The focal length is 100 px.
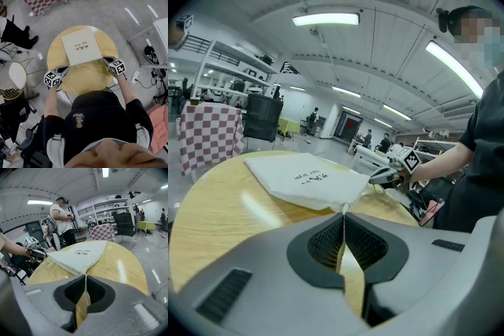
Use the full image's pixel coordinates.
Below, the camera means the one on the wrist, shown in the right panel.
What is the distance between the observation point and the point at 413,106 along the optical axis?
2757 millimetres

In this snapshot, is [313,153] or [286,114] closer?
[313,153]

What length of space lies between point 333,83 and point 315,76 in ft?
3.075

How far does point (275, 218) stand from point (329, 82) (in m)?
5.569

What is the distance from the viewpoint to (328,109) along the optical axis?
4648 millimetres

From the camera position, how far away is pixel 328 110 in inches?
183.31

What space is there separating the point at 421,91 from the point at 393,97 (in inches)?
52.04

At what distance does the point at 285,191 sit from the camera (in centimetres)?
18.2

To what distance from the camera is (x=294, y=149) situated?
2.679m

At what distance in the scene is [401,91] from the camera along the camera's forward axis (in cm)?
233.3

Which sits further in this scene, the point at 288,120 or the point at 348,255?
the point at 288,120

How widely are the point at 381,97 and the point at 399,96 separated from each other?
1.000 m

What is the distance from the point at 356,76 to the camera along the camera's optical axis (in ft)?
8.731

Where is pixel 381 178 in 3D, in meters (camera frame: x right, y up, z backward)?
(0.154, -0.037, -0.315)

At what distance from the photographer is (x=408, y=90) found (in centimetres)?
189.6

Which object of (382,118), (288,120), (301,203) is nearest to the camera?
(301,203)

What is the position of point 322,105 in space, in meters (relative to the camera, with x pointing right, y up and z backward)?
(-0.733, 3.225, -4.652)
